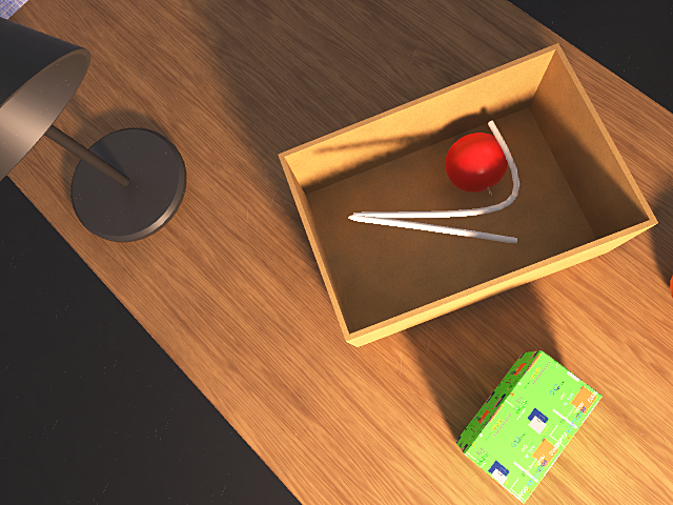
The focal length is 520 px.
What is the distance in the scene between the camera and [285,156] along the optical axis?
524mm

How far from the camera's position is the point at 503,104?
0.594 meters

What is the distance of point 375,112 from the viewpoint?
2.144ft

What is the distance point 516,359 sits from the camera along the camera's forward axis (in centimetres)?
56.8

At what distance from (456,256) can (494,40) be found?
284mm

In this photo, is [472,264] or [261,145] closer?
[472,264]

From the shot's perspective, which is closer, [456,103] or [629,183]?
[629,183]

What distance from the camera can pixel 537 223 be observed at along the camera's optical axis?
0.594m

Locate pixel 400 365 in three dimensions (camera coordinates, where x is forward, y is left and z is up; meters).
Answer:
(0.582, -0.071, -0.127)

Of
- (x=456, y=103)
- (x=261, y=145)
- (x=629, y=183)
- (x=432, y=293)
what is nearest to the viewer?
(x=629, y=183)

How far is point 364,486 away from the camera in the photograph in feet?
1.832

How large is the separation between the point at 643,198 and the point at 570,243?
0.121 m

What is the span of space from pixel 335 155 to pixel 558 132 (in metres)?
0.248

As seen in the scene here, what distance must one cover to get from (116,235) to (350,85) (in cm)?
34.9

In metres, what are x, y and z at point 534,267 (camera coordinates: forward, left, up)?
(0.469, -0.179, -0.014)

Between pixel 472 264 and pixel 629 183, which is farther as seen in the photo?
pixel 472 264

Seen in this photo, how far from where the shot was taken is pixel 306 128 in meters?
0.660

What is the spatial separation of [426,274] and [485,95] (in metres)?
0.205

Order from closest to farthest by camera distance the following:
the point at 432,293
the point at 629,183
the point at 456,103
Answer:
the point at 629,183 < the point at 456,103 < the point at 432,293

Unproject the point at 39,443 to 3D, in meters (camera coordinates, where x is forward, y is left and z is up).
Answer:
(1.562, 0.894, -0.574)

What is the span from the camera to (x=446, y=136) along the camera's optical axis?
0.621m

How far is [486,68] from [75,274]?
4.856ft

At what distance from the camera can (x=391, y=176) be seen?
62.9cm
